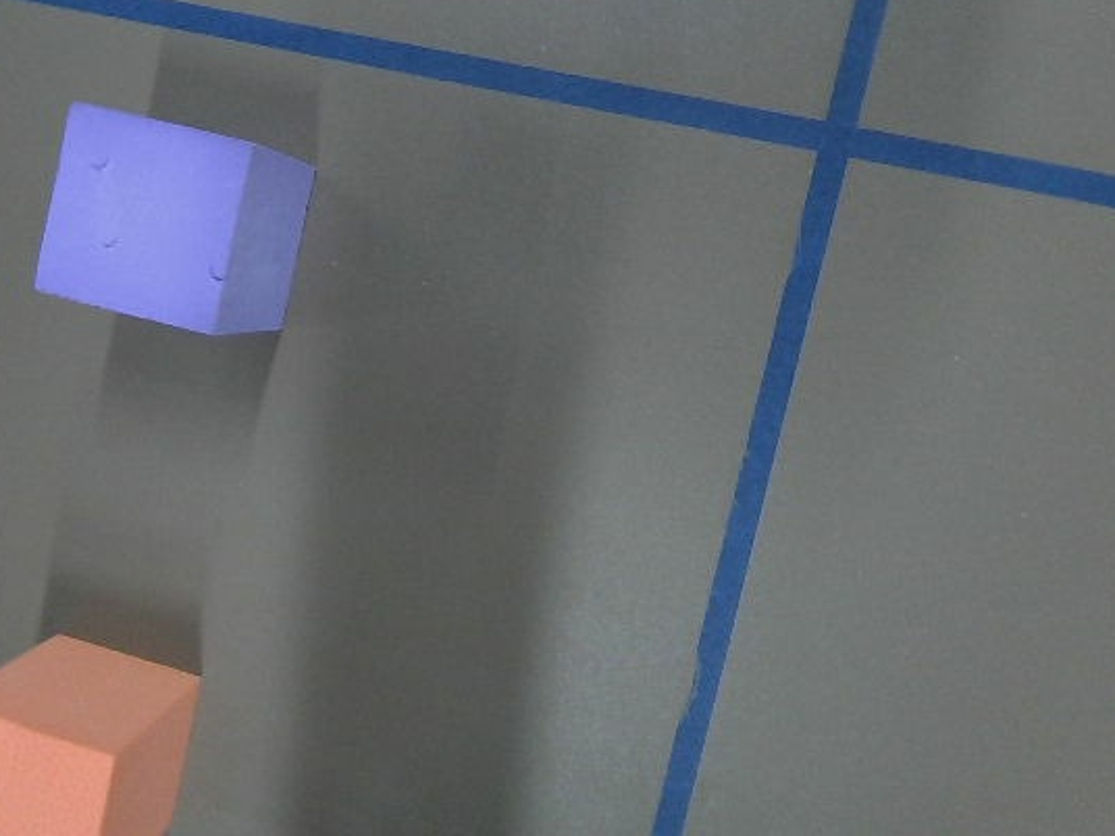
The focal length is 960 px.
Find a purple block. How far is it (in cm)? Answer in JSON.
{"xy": [173, 221], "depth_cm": 29.2}
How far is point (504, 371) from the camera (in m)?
0.339
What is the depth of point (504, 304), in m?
0.338
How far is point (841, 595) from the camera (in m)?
0.325
